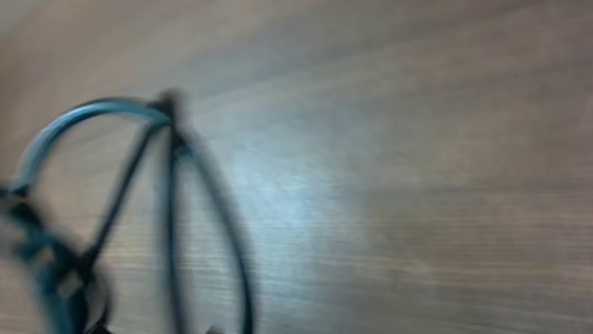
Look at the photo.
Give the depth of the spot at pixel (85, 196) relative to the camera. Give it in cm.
48.7 cm

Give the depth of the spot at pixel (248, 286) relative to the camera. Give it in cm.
32.8 cm

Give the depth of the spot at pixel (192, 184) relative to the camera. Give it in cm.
38.7 cm

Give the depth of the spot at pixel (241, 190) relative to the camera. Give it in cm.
35.3 cm

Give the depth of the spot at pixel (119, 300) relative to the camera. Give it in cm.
41.3 cm

